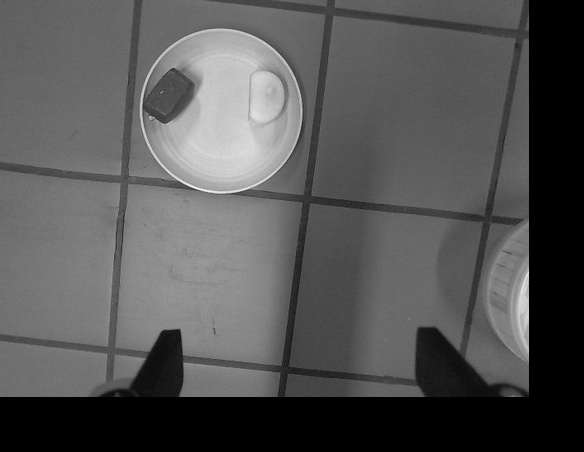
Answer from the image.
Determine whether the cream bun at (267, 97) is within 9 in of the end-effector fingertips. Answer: No.
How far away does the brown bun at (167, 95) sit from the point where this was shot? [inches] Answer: 17.7 in.
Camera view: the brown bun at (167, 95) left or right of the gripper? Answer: Left.
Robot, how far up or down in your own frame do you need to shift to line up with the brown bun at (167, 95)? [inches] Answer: 5.9 in up.
